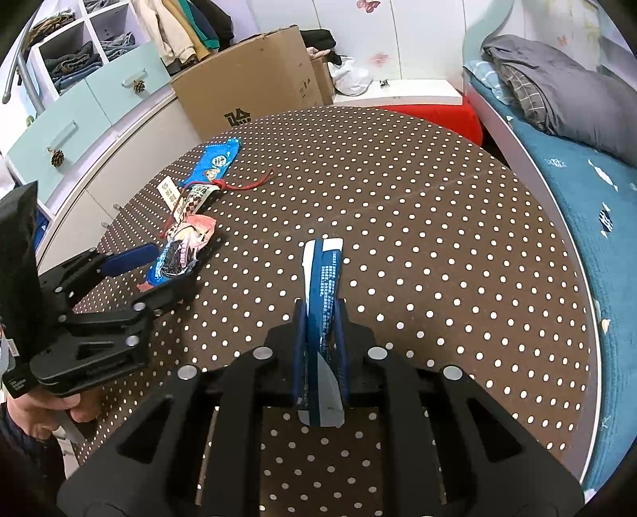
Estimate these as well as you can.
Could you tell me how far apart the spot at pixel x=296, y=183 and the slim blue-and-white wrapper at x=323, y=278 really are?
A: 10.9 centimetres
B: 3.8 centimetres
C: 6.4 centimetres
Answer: A: 10.9 centimetres
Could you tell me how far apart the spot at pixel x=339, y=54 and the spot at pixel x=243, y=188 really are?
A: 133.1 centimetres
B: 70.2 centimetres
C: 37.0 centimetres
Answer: A: 133.1 centimetres
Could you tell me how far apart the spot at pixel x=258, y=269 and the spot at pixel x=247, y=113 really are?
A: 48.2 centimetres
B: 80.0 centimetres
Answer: B: 80.0 centimetres
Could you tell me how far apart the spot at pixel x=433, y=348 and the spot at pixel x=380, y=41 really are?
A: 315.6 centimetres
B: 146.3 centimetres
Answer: B: 146.3 centimetres
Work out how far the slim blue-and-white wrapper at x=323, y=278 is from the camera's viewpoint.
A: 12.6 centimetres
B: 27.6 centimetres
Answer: A: 12.6 centimetres
